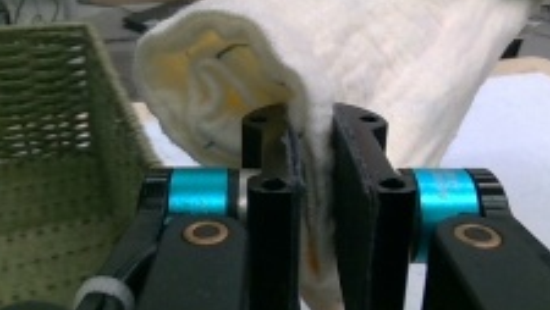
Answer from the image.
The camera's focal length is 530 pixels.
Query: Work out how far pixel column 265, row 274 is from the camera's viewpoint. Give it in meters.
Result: Around 0.08 m
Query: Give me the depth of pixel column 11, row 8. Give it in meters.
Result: Around 2.44 m
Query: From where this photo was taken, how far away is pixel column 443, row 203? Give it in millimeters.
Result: Around 81 mm
